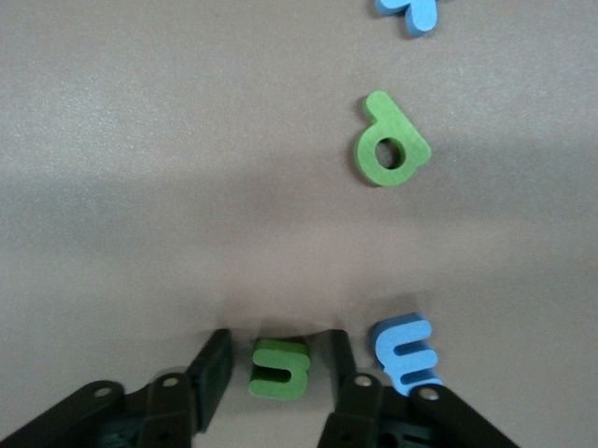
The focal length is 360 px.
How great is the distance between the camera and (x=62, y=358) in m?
0.155

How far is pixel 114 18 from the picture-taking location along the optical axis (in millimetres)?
128

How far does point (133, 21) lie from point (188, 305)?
0.109m

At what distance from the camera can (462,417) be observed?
0.098m

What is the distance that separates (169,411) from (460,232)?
11.9 cm

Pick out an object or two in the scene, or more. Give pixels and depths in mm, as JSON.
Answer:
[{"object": "blue letter", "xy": [403, 350], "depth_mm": 150}, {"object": "small green letter", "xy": [278, 369], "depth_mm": 155}]

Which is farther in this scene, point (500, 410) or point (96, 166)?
point (500, 410)

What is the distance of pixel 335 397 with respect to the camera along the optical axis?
13.1 cm

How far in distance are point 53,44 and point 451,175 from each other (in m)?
0.155

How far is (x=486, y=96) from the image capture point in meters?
0.134

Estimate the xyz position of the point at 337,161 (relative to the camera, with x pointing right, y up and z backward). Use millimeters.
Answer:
(14, 25, -139)

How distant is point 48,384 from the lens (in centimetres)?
15.7

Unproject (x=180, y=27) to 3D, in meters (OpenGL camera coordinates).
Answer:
(-0.044, 0.072, -0.129)

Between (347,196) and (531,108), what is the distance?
0.076m

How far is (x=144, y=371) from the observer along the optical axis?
0.512 feet

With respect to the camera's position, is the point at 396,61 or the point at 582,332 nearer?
the point at 396,61

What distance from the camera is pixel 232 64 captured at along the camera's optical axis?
0.132 meters
